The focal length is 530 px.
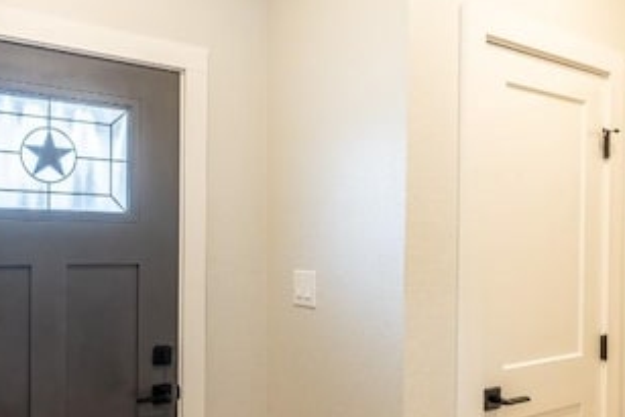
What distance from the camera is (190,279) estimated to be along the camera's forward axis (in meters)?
1.93

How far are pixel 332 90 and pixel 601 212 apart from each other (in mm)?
1137

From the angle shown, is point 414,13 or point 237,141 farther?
point 237,141

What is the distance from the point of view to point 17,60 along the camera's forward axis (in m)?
1.62

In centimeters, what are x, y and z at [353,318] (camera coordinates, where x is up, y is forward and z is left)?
(-37, 178, -12)

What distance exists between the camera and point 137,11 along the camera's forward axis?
189 centimetres

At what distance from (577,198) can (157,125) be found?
1.56m

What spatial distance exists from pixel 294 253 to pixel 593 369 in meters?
1.22

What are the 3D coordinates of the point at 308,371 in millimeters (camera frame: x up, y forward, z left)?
(-607, 1938, 30)

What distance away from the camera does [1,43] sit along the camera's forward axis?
1.59 metres

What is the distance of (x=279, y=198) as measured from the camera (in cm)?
213

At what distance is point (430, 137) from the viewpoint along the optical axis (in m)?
1.70

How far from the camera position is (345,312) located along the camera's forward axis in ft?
5.93

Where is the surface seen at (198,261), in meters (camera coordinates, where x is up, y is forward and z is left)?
(-0.20, 1.95, 0.44)

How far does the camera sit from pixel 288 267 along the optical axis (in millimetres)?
2060

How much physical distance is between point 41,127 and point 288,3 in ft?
3.49

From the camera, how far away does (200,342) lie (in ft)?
6.35

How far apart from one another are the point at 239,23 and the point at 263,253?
928 mm

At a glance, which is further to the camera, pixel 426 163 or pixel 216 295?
pixel 216 295

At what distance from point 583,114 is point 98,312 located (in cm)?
189

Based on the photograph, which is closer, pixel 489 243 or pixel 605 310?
pixel 489 243
